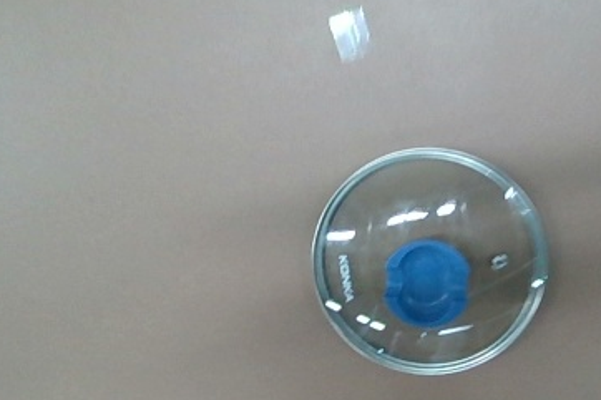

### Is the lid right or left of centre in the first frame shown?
right

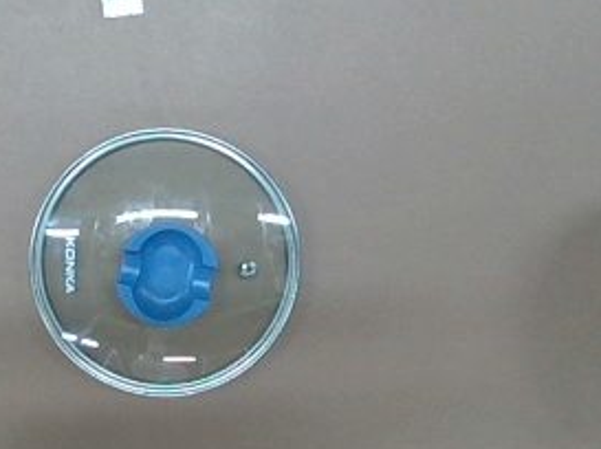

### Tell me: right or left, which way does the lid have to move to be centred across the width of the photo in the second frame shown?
right

